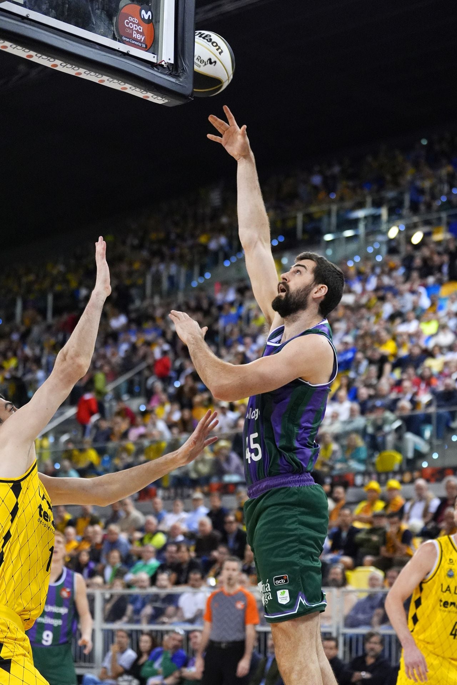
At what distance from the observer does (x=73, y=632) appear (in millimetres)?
10055

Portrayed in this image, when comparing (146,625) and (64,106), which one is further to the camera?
(64,106)

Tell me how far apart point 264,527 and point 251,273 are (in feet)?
5.64

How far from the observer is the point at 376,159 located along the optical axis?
83.4 feet

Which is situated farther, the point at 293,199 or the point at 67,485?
the point at 293,199

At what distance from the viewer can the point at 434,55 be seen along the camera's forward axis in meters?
22.3

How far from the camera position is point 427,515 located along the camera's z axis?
12.4 m

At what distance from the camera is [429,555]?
20.4 ft

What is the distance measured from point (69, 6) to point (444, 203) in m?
17.0

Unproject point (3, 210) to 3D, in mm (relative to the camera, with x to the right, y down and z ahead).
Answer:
(-7811, -4597, 32312)

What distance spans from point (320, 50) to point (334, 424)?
11.3 meters

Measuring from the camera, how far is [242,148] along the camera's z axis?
6145 millimetres

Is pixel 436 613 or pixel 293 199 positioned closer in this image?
pixel 436 613

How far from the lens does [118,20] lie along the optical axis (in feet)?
16.8

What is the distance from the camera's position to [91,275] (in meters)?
29.5

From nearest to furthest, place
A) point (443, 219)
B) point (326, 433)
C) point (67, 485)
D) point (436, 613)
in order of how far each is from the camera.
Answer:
point (67, 485) < point (436, 613) < point (326, 433) < point (443, 219)

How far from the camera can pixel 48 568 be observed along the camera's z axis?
433 cm

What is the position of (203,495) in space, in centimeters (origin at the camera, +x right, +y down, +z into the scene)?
(-42, 262, 1589)

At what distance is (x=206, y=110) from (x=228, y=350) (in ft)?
26.7

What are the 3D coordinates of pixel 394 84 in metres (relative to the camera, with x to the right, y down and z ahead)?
(4.26, -6.62, 23.81)

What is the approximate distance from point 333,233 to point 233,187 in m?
7.96

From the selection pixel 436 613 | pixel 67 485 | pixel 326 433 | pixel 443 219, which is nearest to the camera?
pixel 67 485

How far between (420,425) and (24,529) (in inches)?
414
